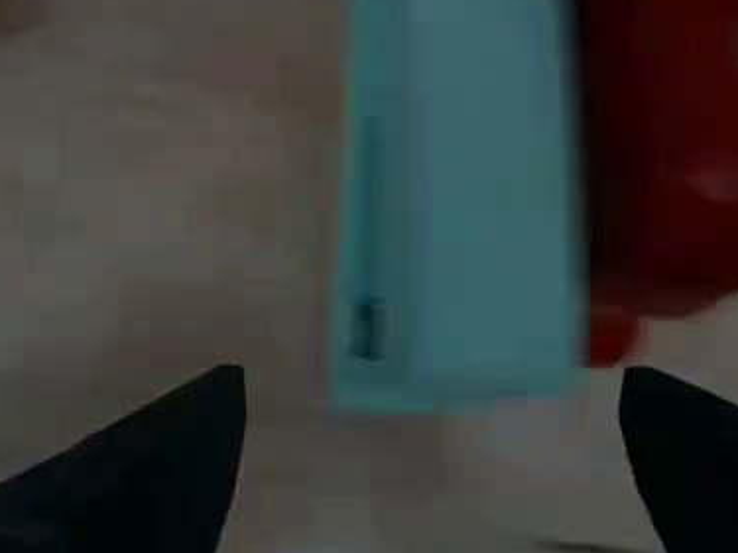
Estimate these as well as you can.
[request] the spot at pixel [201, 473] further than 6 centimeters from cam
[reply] Yes.
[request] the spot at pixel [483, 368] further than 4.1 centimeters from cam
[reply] Yes.
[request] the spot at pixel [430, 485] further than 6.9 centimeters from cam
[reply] Yes.
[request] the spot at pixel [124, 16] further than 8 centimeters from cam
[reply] Yes.
